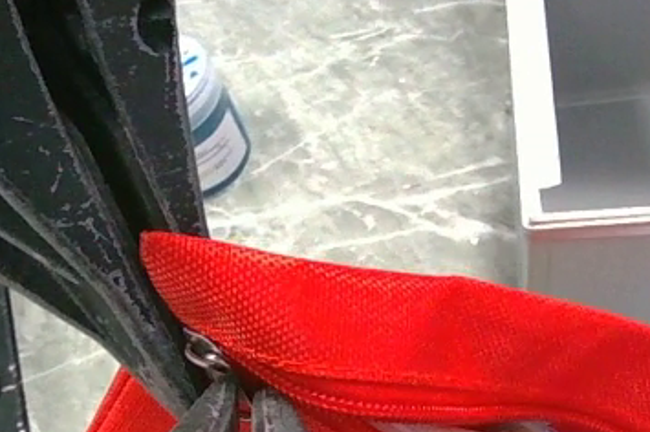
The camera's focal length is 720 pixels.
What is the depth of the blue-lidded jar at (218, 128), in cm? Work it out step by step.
True size ≈ 7.9 cm
Opposite edges: (204, 48), (228, 183)
Size in pixels = √((228 - 204)² + (183 - 48)²) = 137 px
Depth = focal length · true size / size in pixels = 720 · 7.9 / 137 = 41.5 cm
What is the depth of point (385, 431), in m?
0.148
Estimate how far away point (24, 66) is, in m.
0.105
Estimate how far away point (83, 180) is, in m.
0.119
